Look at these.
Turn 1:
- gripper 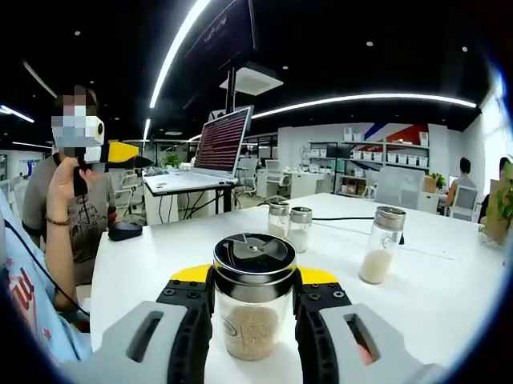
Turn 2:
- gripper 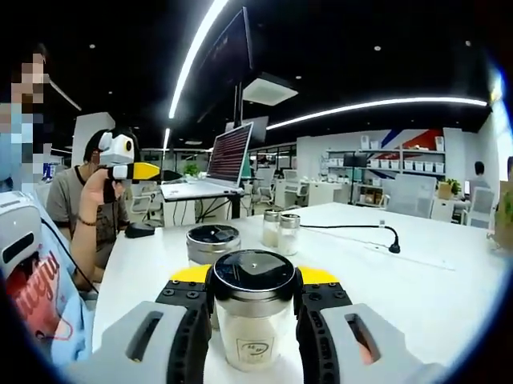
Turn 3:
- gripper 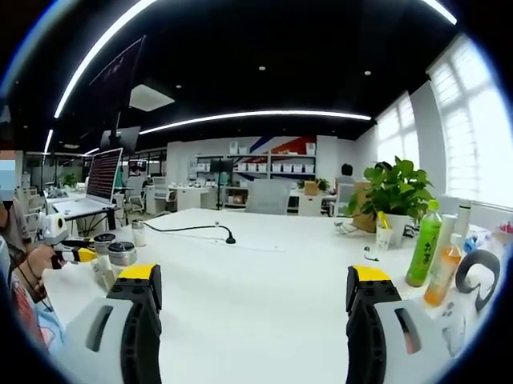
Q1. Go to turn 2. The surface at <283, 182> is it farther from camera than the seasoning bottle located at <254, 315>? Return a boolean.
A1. true

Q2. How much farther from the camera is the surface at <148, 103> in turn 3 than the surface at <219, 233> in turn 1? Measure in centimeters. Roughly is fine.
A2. 209

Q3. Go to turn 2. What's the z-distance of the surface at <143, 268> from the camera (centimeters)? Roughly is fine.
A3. 25

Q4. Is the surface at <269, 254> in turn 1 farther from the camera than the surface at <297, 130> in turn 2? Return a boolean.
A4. false

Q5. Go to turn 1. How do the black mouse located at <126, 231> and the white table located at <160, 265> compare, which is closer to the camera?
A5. white table

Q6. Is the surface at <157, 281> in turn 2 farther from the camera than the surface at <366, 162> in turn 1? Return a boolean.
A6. false

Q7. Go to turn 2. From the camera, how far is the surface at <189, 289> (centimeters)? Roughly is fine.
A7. 7

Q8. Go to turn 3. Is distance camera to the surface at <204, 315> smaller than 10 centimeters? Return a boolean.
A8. false

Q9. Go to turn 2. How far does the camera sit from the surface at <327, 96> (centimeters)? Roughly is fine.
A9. 297

